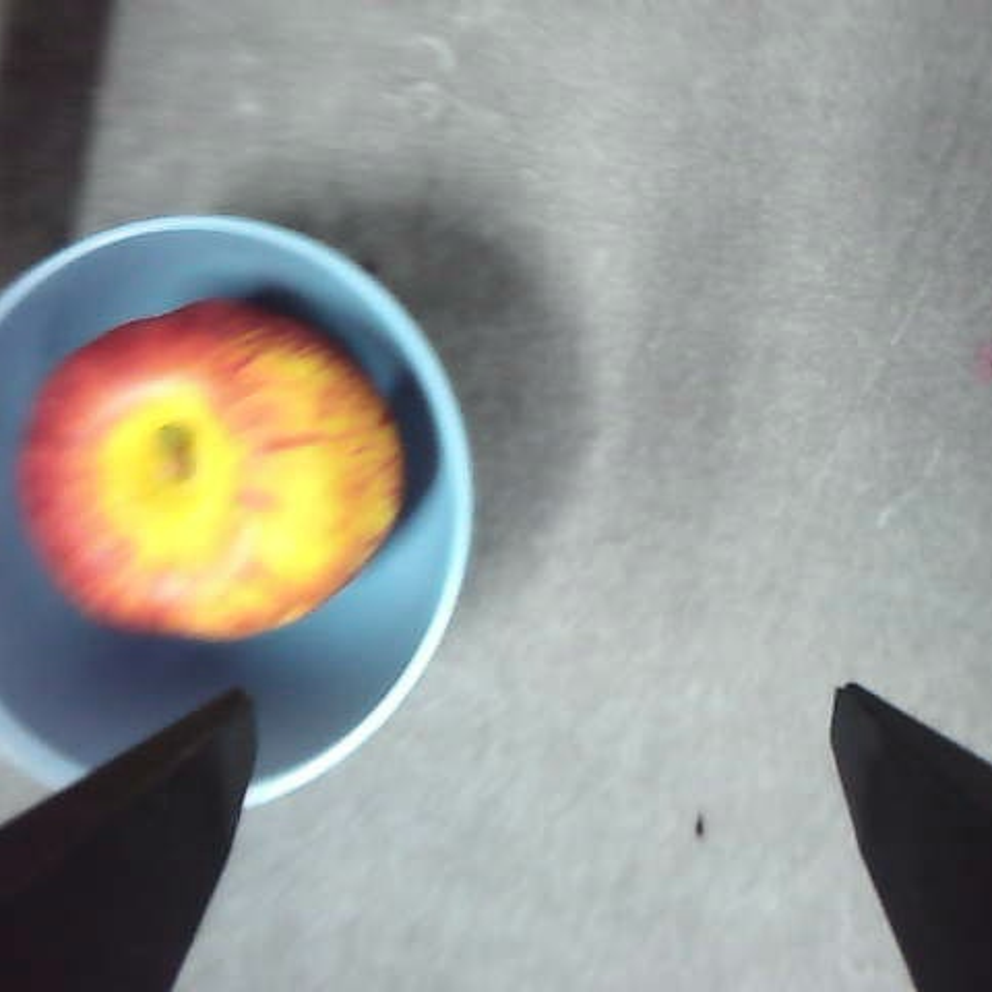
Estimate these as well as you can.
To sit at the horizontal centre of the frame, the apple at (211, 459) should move right.
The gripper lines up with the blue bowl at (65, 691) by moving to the left.
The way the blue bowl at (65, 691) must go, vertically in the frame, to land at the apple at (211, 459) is up.
